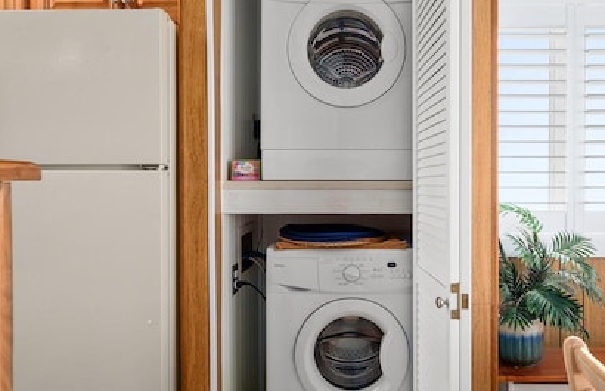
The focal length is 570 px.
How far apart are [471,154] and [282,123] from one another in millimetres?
838

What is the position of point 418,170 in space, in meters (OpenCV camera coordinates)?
(0.38, -0.08, 1.87)

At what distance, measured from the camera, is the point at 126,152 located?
72.6 inches

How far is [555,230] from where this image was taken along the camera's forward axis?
285 centimetres

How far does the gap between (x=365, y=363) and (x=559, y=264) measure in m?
1.30

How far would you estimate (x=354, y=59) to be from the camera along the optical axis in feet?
7.16

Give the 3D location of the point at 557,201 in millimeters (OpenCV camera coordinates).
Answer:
(1307, 30, 2855)

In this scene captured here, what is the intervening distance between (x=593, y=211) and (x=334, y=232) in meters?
1.53

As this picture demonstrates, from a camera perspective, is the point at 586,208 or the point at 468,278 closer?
the point at 468,278

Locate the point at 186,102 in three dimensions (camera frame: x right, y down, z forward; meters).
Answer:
(-0.37, -0.30, 1.87)

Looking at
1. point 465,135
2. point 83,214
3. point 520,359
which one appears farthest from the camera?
point 520,359

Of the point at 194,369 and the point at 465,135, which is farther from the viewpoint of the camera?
the point at 194,369

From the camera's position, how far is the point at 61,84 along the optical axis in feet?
6.07

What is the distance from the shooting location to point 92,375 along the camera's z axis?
6.13ft

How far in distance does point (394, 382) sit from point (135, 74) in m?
1.38

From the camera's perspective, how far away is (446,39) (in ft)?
4.65

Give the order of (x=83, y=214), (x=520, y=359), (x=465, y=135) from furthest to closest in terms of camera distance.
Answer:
(x=520, y=359) > (x=83, y=214) > (x=465, y=135)

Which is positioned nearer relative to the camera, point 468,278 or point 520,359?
point 468,278

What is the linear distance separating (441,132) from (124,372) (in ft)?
4.08

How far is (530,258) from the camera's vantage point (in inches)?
99.9

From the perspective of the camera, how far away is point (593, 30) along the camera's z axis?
282 centimetres

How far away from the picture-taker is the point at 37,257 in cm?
185

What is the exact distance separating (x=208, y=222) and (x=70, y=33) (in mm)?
735
